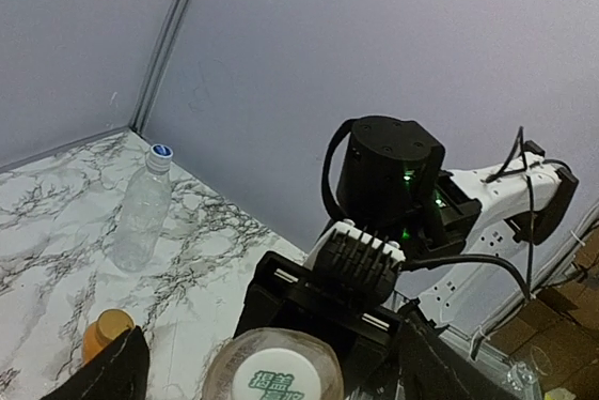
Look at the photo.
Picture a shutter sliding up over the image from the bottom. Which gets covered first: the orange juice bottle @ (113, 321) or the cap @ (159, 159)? the orange juice bottle
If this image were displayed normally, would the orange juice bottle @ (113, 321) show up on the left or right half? left
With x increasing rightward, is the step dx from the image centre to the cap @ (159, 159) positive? no
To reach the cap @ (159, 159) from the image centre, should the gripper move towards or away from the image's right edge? away from
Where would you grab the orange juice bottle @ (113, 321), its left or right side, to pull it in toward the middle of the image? right
